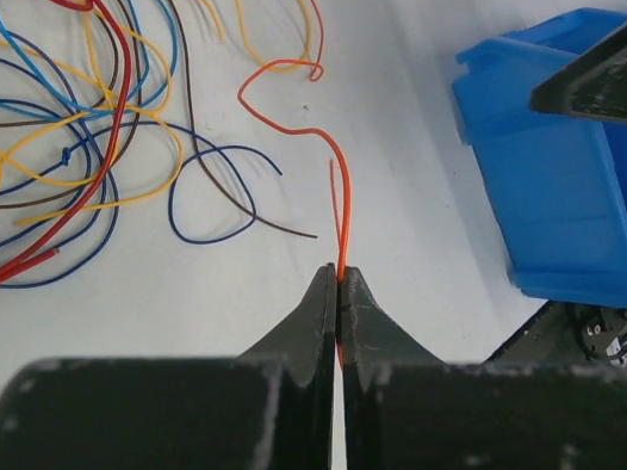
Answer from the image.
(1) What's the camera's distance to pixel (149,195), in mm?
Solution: Estimated at 259 mm.
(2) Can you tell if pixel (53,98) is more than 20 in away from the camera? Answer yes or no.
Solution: no
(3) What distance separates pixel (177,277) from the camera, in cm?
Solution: Roughly 26.8 cm.
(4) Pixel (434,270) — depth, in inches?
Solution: Depth: 14.4 in.
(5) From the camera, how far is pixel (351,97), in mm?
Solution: Close to 332 mm.
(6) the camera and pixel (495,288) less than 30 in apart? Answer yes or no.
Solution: yes
